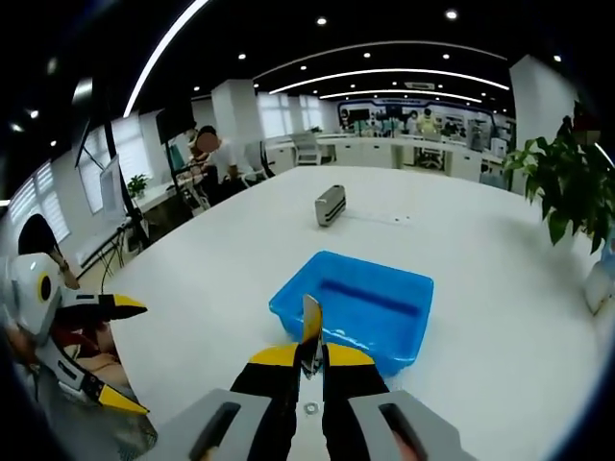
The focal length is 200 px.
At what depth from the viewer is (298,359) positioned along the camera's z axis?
0.084 m

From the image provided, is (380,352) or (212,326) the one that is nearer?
(380,352)

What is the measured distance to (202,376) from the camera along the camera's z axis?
187 millimetres

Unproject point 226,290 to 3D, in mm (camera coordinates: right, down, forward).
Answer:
(-145, 81, 324)

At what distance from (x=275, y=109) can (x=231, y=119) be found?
1.862 metres

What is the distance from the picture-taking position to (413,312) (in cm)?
23.3

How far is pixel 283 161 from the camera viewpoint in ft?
9.448

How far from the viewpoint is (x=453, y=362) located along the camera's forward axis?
0.161 m

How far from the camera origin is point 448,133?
123.08 inches

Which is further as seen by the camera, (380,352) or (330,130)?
(330,130)

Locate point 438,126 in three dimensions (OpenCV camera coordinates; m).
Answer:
(2.866, -2.627, 3.290)

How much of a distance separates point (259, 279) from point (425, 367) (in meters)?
0.286

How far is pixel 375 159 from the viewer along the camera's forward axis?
2.201 metres

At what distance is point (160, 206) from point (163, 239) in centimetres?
198.0

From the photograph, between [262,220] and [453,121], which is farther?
[453,121]

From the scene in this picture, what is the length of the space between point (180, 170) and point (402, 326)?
190.3cm

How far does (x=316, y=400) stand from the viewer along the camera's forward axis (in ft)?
0.530
